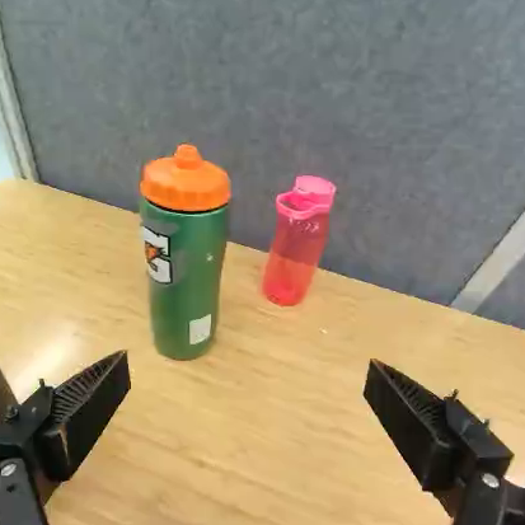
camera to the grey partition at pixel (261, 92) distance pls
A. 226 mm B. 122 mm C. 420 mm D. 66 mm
C.
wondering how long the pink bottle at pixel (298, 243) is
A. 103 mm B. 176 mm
B.
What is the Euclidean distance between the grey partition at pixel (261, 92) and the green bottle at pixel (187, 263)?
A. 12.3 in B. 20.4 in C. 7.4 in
A.
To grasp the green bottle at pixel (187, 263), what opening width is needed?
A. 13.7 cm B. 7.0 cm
B.
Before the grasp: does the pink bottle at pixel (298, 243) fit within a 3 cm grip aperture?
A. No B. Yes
A.
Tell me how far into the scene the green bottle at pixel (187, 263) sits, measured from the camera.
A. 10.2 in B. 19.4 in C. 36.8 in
A.
